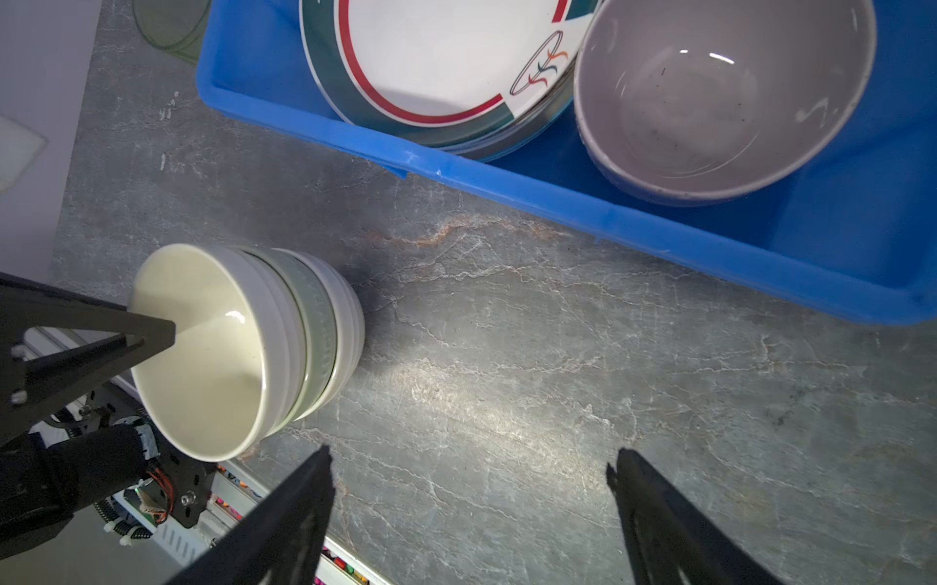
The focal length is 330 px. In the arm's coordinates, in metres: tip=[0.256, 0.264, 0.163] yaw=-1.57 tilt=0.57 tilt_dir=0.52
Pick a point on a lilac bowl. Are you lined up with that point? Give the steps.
Lilac bowl: at (710, 101)
Spot straight below the gripper: (533, 360)
Gap right in the picture ≈ 0.104 m
Gap up in the picture ≈ 0.149 m
Picture right, in the arm's axes = (cos(yaw), sin(yaw)) = (cos(-1.57), sin(-1.57)) = (0.001, -1.000)
Picture up, in the arm's axes = (-sin(yaw), cos(yaw)) = (1.000, 0.001)
Move = gap right × picture right + gap up × picture up = 0.104 × (0.001, -1.000) + 0.149 × (1.000, 0.001) = (0.149, -0.104) m
New position = tip + move = (0.256, 0.264) + (0.149, -0.104) = (0.405, 0.160) m
Length of the move = √(0.149² + (-0.104)²) = 0.182 m
Lined up (within 0.02 m)? 0.182 ≥ 0.02, so no
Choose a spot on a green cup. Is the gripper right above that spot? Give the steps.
Green cup: at (173, 25)
Spot straight below the gripper: (533, 360)
Gap right in the picture ≈ -0.226 m
Gap up in the picture ≈ 0.215 m
Picture right, in the arm's axes = (cos(yaw), sin(yaw)) = (cos(-1.57), sin(-1.57)) = (0.001, -1.000)
Picture up, in the arm's axes = (-sin(yaw), cos(yaw)) = (1.000, 0.001)
Move = gap right × picture right + gap up × picture up = -0.226 × (0.001, -1.000) + 0.215 × (1.000, 0.001) = (0.215, 0.226) m
New position = tip + move = (0.256, 0.264) + (0.215, 0.226) = (0.471, 0.490) m
Length of the move = √(0.215² + 0.226²) = 0.312 m
Lined up (within 0.02 m)? 0.312 ≥ 0.02, so no
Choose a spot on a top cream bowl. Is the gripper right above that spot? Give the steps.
Top cream bowl: at (203, 344)
Spot straight below the gripper: (533, 360)
Gap right in the picture ≈ -0.220 m
Gap up in the picture ≈ 0.014 m
Picture right, in the arm's axes = (cos(yaw), sin(yaw)) = (cos(-1.57), sin(-1.57)) = (0.001, -1.000)
Picture up, in the arm's axes = (-sin(yaw), cos(yaw)) = (1.000, 0.001)
Move = gap right × picture right + gap up × picture up = -0.220 × (0.001, -1.000) + 0.014 × (1.000, 0.001) = (0.014, 0.220) m
New position = tip + move = (0.256, 0.264) + (0.014, 0.220) = (0.270, 0.484) m
Length of the move = √(0.014² + 0.220²) = 0.220 m
Lined up (within 0.02 m)? 0.220 ≥ 0.02, so no
